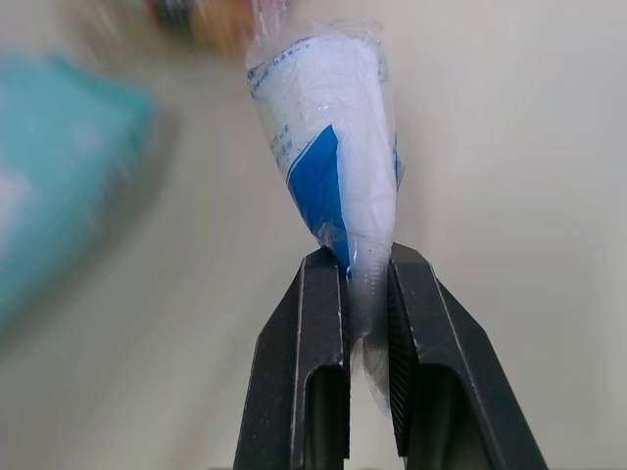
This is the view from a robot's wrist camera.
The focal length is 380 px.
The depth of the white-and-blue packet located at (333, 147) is 8.6cm.
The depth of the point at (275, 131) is 9.7cm.
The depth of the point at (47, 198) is 11.1cm.
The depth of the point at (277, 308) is 6.8cm.
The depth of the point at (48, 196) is 11.1cm.
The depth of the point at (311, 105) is 9.3cm.
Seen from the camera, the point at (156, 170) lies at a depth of 14.1cm.
